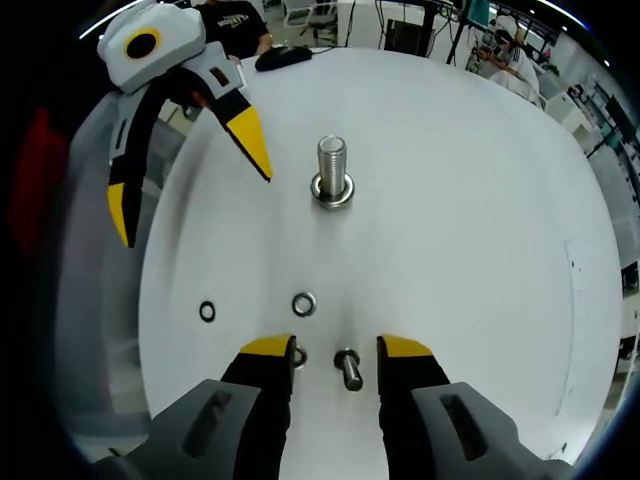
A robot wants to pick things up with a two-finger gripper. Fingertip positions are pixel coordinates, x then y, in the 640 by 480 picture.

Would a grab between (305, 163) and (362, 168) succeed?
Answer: Yes

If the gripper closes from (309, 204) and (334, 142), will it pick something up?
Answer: Yes

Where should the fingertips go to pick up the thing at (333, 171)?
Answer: [[304, 180], [359, 171]]

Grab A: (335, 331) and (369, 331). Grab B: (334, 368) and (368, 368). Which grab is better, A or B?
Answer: B

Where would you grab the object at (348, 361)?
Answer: [[327, 374], [374, 362]]

